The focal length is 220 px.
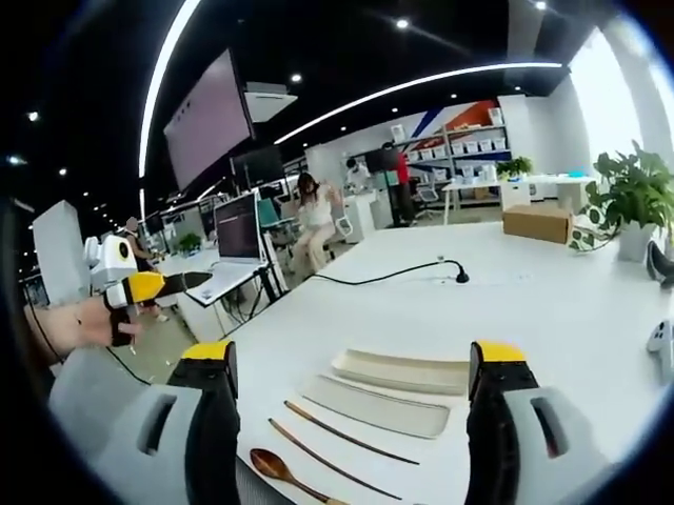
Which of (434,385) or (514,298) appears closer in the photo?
(434,385)

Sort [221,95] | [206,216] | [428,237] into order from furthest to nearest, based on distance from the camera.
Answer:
[206,216]
[428,237]
[221,95]

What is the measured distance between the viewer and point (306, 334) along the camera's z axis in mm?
494

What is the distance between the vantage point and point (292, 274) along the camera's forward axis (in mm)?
2927

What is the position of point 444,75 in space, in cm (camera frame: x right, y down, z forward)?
(184.6, -329.5, 305.7)

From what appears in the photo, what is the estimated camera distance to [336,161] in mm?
6059

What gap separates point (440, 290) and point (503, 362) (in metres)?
0.496

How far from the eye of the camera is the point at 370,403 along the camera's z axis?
0.275 meters

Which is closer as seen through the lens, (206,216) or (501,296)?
(501,296)

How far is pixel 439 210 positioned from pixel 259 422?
204.92 inches

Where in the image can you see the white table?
[548,306]

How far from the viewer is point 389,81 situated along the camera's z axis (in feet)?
11.805

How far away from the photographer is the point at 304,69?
2797 mm

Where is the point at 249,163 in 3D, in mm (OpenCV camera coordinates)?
(-967, -796, 1898)

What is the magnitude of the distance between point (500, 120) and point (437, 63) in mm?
2221

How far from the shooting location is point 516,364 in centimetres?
6.6

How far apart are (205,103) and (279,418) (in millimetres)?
900

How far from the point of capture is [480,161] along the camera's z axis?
443.2cm
